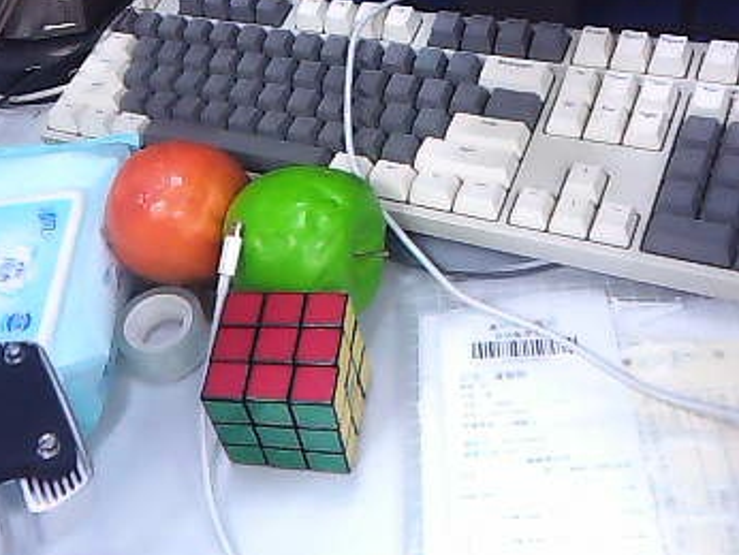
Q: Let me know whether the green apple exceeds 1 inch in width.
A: yes
